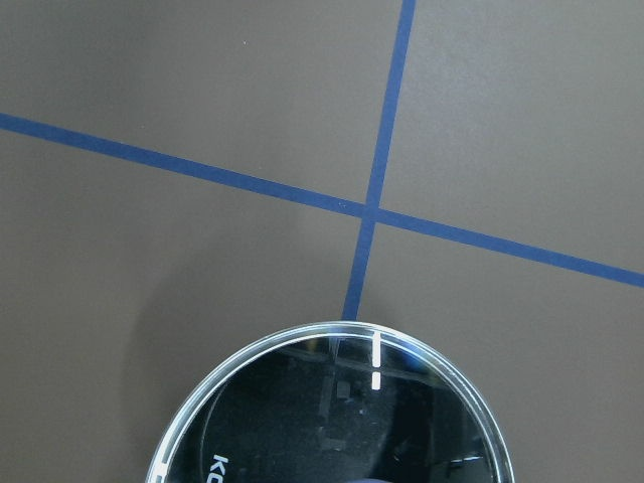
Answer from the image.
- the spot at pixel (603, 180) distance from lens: 356 millimetres
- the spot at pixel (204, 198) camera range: 313 millimetres
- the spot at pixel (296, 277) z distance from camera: 316 millimetres
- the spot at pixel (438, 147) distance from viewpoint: 341 millimetres
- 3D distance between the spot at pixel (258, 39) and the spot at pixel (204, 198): 120 millimetres
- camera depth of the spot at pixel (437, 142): 341 millimetres
